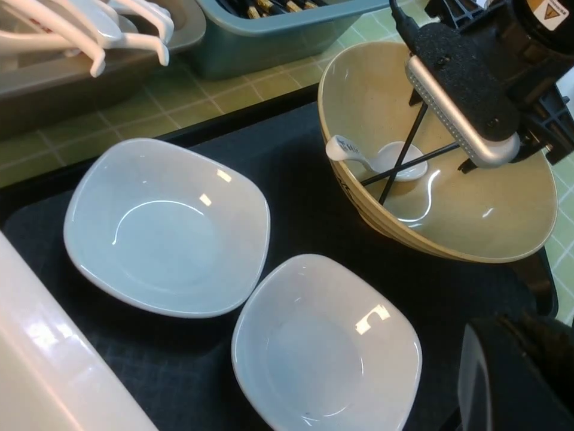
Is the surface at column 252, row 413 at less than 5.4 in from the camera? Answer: Nope
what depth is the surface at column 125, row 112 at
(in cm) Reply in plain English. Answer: The camera sees the surface at column 125, row 112 at a depth of 43.8 cm.
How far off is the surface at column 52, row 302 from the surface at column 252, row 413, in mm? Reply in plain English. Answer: Going straight from the surface at column 252, row 413 to the surface at column 52, row 302 covers 187 mm.
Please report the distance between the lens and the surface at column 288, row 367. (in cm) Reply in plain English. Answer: The surface at column 288, row 367 has a depth from the camera of 35.6 cm.
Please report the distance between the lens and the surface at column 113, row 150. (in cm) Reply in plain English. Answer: The surface at column 113, row 150 has a depth from the camera of 36.8 cm.
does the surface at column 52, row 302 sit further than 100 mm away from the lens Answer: Yep
